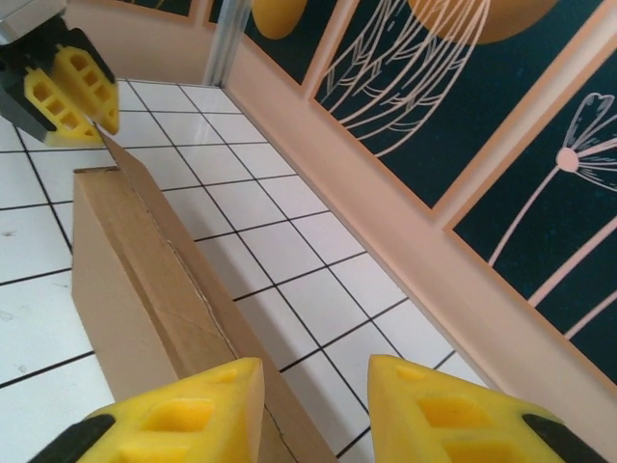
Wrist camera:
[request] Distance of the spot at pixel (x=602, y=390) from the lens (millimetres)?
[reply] Maybe 465mm.
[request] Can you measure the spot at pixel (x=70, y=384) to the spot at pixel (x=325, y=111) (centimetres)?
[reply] They're about 56.3cm apart.
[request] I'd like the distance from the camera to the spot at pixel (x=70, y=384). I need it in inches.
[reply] About 12.6in.
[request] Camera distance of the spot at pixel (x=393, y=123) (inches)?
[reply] That's 23.6in.
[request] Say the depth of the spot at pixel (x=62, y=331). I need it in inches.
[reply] Somewhere near 13.7in.
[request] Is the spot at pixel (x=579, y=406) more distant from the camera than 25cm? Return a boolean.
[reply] true
